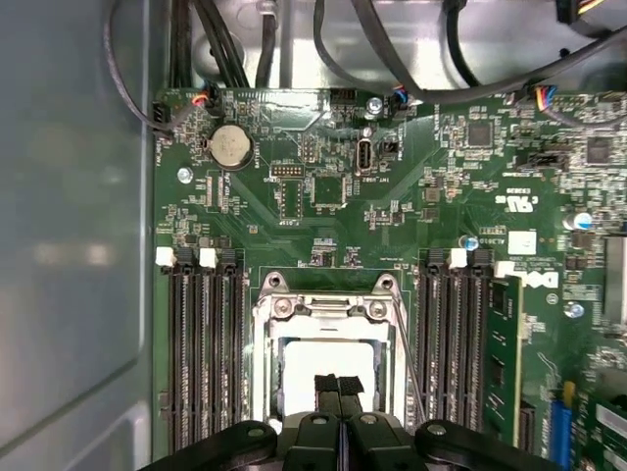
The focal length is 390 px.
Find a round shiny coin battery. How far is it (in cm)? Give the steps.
Location: (230, 146)
Edge pixels: (216, 129), (245, 164)
Apparent span = √((245 - 216)² + (164 - 129)²) = 45 px
Actual span ≈ 2.3 cm
Distance from the camera = focal length × actual span / apparent span = 390 × 2.3 / 45 = 19.9 cm
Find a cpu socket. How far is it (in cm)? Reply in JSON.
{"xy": [323, 307], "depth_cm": 18.8}
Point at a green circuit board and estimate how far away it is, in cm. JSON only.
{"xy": [323, 217], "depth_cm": 19.4}
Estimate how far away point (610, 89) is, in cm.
20.1
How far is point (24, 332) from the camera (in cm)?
11.7
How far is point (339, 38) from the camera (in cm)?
20.6
